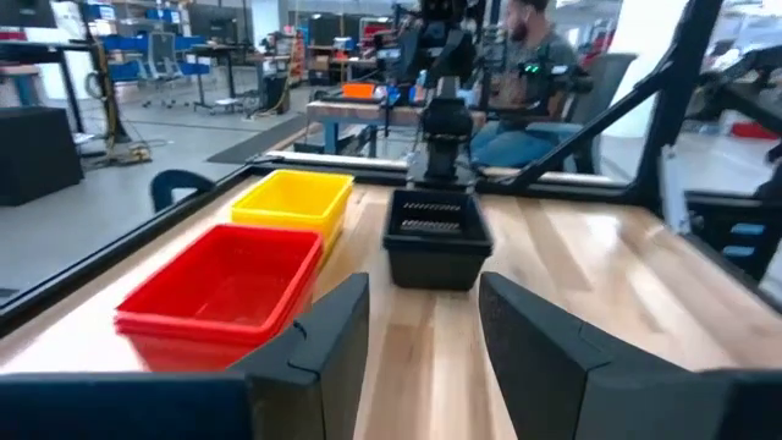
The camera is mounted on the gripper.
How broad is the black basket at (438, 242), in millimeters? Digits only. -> 108
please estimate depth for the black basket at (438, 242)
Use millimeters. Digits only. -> 401
